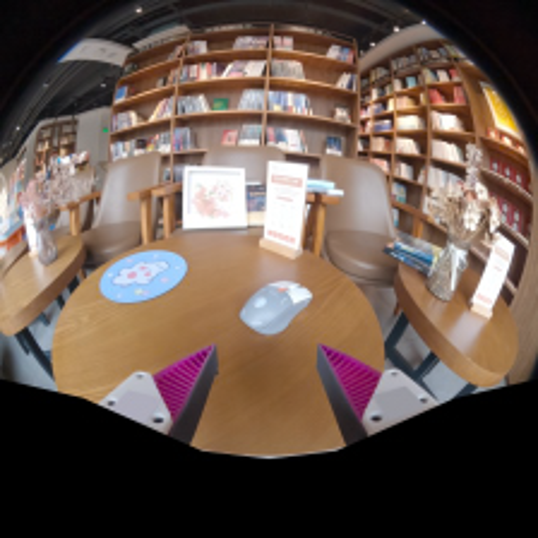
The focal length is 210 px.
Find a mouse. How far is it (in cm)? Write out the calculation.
Location: (272, 306)
Edge pixels: (259, 290), (290, 320)
Span in pixels = sqrt((290 - 259)**2 + (320 - 290)**2) = 43 px
Physical span ~ 6.3 cm
Distance from the camera = focal length * physical span / span in pixels = 210 * 6.3 / 43 = 30.8 cm
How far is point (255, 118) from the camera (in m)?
1.70
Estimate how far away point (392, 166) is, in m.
2.40
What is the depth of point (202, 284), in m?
0.37
